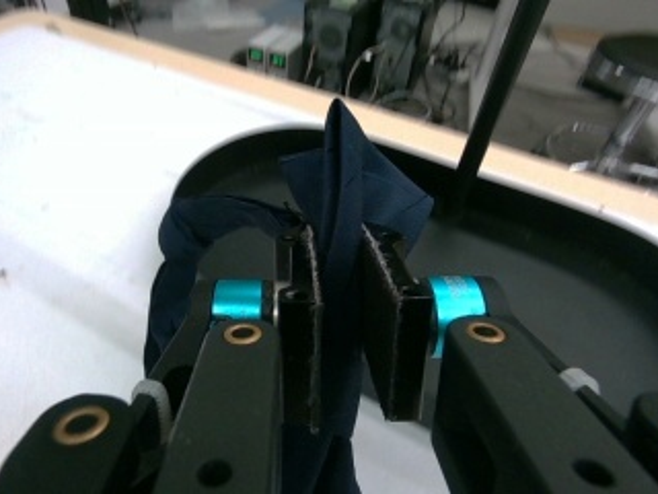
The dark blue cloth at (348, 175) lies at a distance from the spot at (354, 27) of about 1.446 meters.
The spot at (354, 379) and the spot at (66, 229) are 0.234 meters apart.
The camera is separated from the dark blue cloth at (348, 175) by 0.106 meters.
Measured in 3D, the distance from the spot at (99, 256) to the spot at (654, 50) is 1.313 meters.
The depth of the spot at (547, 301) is 0.262 meters.
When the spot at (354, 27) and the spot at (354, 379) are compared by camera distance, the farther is the spot at (354, 27).
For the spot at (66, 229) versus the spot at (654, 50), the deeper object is the spot at (654, 50).
